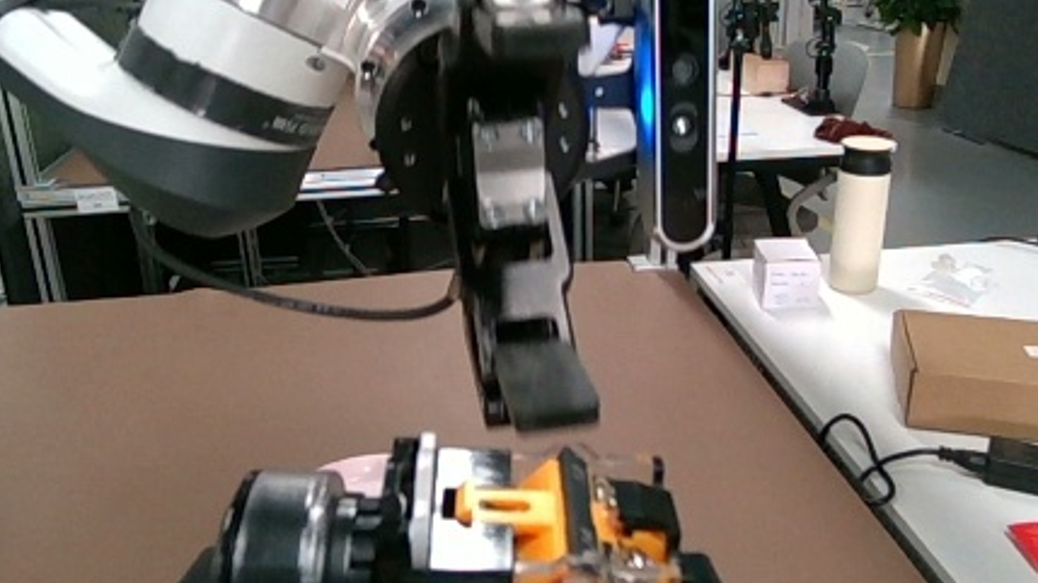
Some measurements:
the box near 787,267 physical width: 8.9 cm.
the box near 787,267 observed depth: 127.7 cm.
